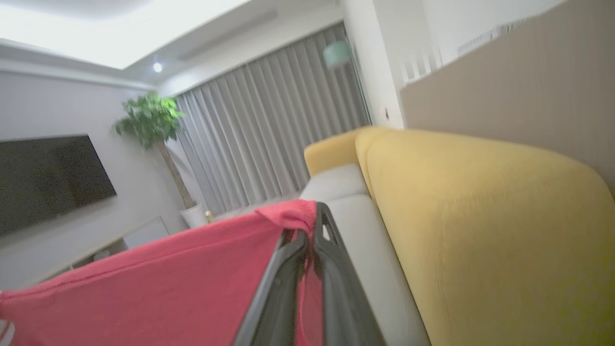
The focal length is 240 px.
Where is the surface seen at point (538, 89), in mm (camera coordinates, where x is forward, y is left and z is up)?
(470, -467, 169)

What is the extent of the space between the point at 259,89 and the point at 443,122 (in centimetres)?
318.1

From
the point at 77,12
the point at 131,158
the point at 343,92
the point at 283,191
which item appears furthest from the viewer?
the point at 283,191

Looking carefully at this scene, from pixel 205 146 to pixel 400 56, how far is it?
340.5 cm

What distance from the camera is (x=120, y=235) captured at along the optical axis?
86.40 inches

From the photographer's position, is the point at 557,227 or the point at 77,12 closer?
the point at 557,227

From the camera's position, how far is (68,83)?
2508 millimetres

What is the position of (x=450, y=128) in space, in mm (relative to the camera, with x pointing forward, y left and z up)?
(951, -572, 177)

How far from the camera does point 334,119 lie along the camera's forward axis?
3.63 metres

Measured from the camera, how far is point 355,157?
271.2cm

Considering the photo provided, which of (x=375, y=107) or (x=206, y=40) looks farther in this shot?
(x=206, y=40)

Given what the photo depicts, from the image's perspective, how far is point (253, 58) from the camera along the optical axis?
3.62m

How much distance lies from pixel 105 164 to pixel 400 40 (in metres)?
3.16

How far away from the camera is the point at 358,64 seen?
3.07 meters

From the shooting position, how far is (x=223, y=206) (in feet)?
13.71

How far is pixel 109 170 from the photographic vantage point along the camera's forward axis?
8.724 feet

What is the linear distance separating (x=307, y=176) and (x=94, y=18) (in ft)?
9.89

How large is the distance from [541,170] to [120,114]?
12.897 ft

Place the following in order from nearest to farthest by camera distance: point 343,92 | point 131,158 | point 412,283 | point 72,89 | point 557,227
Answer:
1. point 557,227
2. point 412,283
3. point 72,89
4. point 131,158
5. point 343,92

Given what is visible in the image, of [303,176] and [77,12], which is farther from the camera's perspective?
[303,176]

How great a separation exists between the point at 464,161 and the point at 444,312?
286mm

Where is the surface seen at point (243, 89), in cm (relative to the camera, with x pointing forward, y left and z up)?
(375.2, 98.5, 128.7)

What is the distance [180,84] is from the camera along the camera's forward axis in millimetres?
3834
